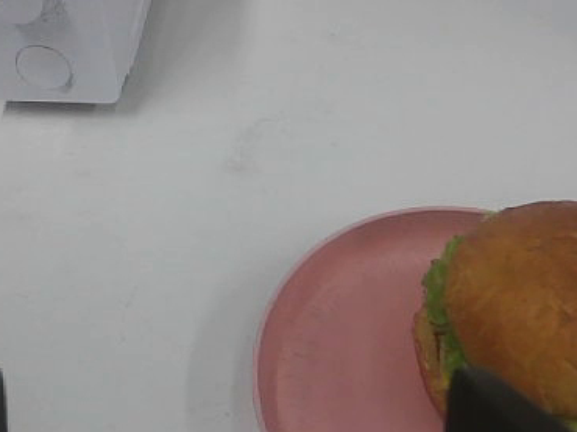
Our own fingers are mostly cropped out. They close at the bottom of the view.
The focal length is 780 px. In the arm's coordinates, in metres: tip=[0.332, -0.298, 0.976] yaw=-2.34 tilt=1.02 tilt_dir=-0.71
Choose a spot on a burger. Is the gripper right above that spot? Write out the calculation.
Burger: at (563, 312)
Going straight down, the gripper lands: below the picture
Error right in the picture: about 0.121 m
Error up in the picture: about 0.107 m
Picture right, in the arm's axes = (cos(yaw), sin(yaw)) = (cos(-2.34), sin(-2.34)) = (-0.696, -0.718)
Picture up, in the arm's axes = (-sin(yaw), cos(yaw)) = (0.718, -0.696)
Move = error right * picture right + error up * picture up = 0.121 * (-0.696, -0.718) + 0.107 * (0.718, -0.696) = (-0.007, -0.161) m
Target = tip + move = (0.332, -0.298) + (-0.007, -0.161) = (0.325, -0.459) m
Distance to move = sqrt((-0.007)^2 + (-0.161)^2) = 0.161 m
Lined up (within 0.02 m)? 0.161 >= 0.02, so no
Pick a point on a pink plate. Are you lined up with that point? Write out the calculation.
Pink plate: at (353, 420)
Going straight down, the gripper lands: below the picture
Error right in the picture: about 0.045 m
Error up in the picture: about 0.102 m
Picture right, in the arm's axes = (cos(yaw), sin(yaw)) = (cos(-2.34), sin(-2.34)) = (-0.696, -0.718)
Picture up, in the arm's axes = (-sin(yaw), cos(yaw)) = (0.718, -0.696)
Move = error right * picture right + error up * picture up = 0.045 * (-0.696, -0.718) + 0.102 * (0.718, -0.696) = (0.042, -0.103) m
Target = tip + move = (0.332, -0.298) + (0.042, -0.103) = (0.374, -0.401) m
Distance to move = sqrt(0.042^2 + (-0.103)^2) = 0.111 m
Lined up (within 0.02 m)? 0.111 >= 0.02, so no
